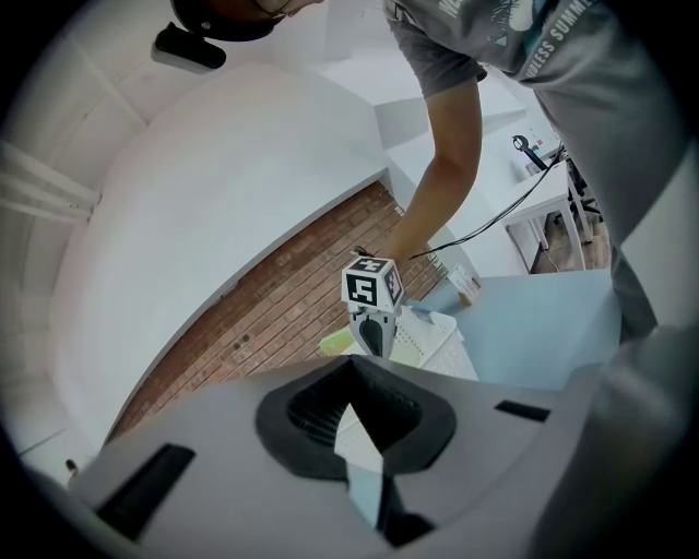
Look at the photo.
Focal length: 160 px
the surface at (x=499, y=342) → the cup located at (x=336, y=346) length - 506 mm
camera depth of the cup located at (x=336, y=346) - 553 mm
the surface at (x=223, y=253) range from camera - 585 mm
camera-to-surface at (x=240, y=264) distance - 594 mm
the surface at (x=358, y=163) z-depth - 710 mm
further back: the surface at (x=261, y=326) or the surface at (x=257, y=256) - the surface at (x=261, y=326)
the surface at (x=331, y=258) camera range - 793 mm
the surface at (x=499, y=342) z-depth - 341 mm
